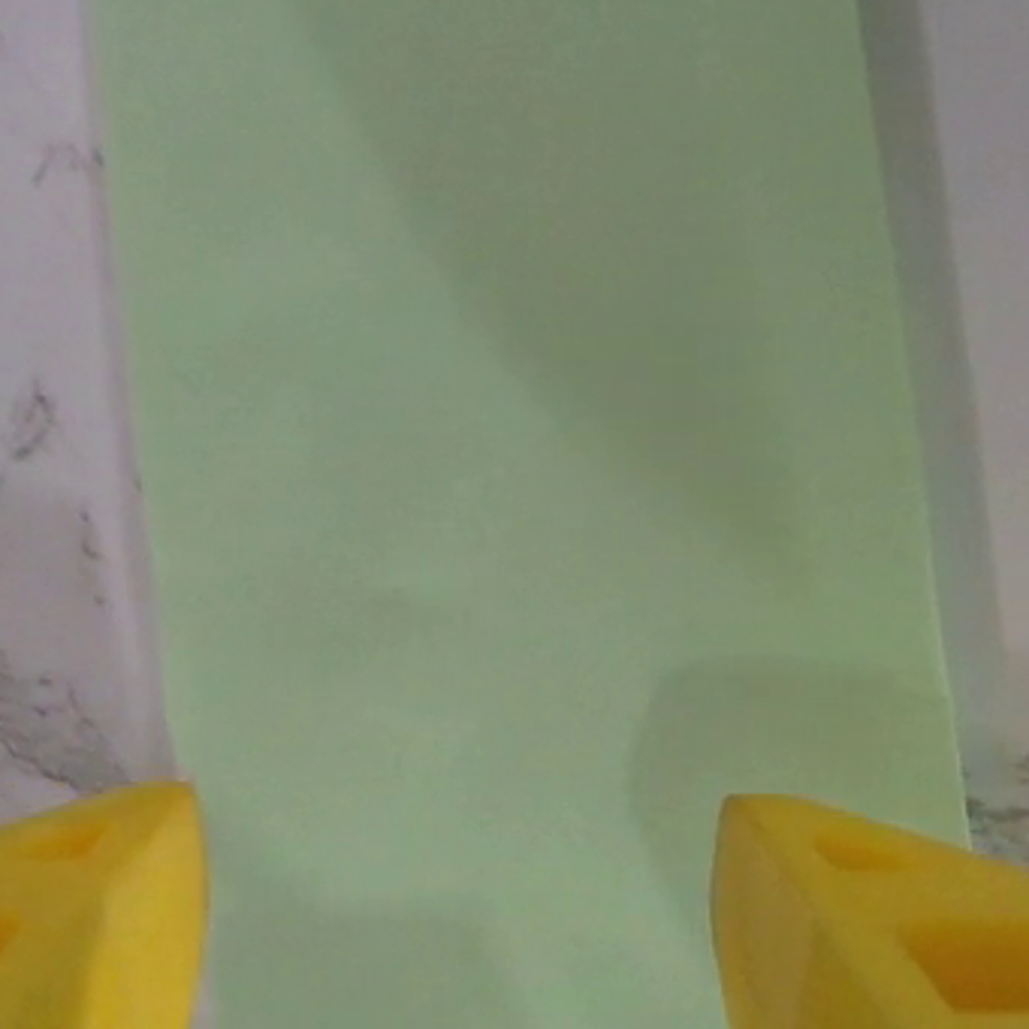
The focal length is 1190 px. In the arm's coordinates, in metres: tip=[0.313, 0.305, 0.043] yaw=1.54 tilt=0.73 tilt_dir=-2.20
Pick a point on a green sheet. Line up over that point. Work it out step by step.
Green sheet: at (526, 396)
Where the gripper would land: (645, 746)
Gap right in the image ~ -0.013 m
Gap up in the image ~ 0.035 m
Image right, in the arm's axes = (cos(yaw), sin(yaw)) = (cos(1.54), sin(1.54)) = (0.031, 1.000)
Image up, in the arm's axes = (-sin(yaw), cos(yaw)) = (-1.000, 0.031)
Move = gap right * image right + gap up * image up = -0.013 * (0.031, 1.000) + 0.035 * (-1.000, 0.031) = (-0.035, -0.012) m
Target = tip + move = (0.313, 0.305) + (-0.035, -0.012) = (0.278, 0.293) m
Distance to move = sqrt((-0.035)**2 + (-0.012)**2) = 0.037 m
Lined up to begin with (within 0.02 m)? 0.037 >= 0.02, so no
